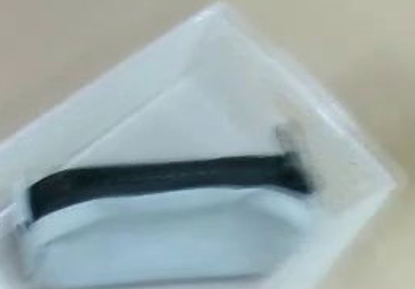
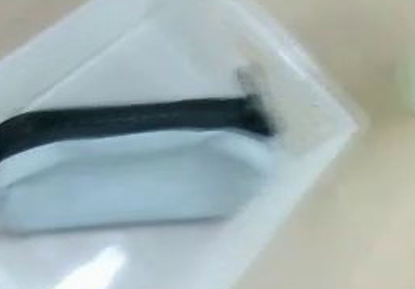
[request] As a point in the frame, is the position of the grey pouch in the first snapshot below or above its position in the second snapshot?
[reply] below
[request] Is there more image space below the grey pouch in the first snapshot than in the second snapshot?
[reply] no
